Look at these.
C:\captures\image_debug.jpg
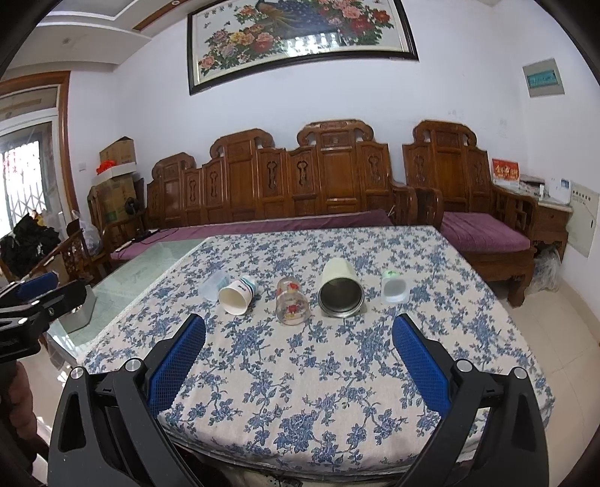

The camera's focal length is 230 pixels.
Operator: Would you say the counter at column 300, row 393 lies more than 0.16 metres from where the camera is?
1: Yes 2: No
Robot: 1
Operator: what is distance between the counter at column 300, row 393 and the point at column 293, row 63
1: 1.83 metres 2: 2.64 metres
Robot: 1
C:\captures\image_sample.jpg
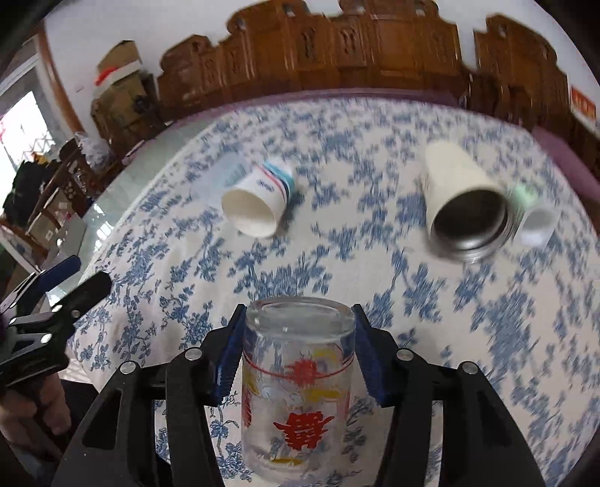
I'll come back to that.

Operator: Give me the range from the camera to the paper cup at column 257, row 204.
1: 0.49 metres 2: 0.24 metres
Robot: 2
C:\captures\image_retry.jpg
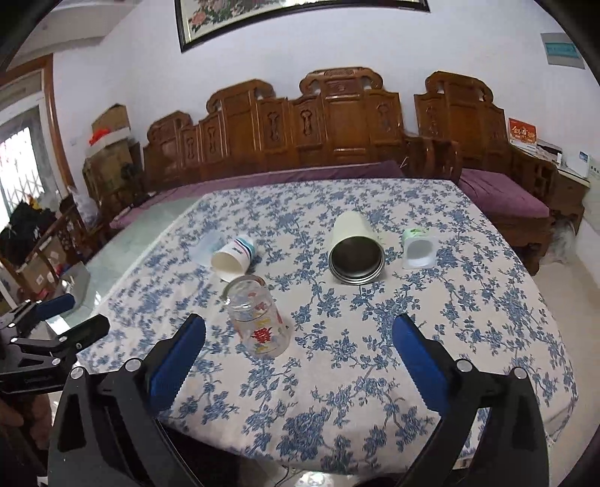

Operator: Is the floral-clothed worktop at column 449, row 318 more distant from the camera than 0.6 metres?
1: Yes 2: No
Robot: 2
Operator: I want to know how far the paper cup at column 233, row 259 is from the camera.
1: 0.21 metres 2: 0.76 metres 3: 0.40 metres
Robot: 3
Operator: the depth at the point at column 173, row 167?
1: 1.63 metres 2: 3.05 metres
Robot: 1
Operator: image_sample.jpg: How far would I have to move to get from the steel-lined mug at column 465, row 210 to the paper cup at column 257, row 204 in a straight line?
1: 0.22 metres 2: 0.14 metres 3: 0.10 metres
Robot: 1
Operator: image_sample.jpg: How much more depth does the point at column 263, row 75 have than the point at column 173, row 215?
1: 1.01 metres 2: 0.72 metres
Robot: 2
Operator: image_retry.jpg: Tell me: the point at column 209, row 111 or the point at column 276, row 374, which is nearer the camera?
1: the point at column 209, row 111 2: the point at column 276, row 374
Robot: 2
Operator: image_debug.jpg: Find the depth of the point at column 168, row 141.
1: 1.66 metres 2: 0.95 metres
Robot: 1
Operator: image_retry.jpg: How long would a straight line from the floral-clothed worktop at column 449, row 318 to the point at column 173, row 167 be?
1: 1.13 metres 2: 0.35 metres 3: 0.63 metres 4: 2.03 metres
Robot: 4
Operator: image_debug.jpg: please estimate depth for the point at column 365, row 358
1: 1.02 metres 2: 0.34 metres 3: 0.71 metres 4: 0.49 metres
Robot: 2
